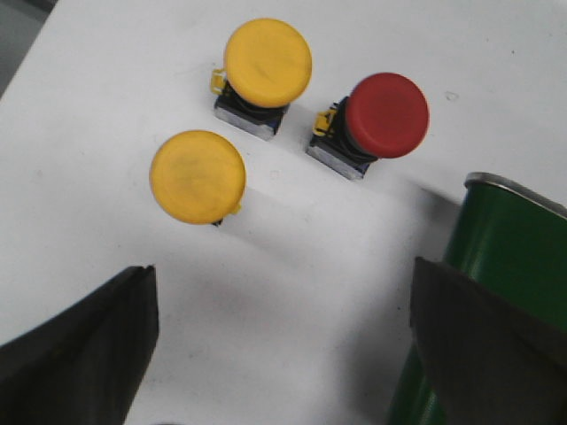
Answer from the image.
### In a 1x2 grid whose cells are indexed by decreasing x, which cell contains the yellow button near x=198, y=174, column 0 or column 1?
column 1

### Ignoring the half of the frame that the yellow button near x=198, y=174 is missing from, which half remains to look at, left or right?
left

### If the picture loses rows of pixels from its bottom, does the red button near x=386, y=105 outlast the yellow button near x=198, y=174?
yes

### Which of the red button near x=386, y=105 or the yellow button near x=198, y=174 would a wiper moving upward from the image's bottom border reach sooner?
the yellow button

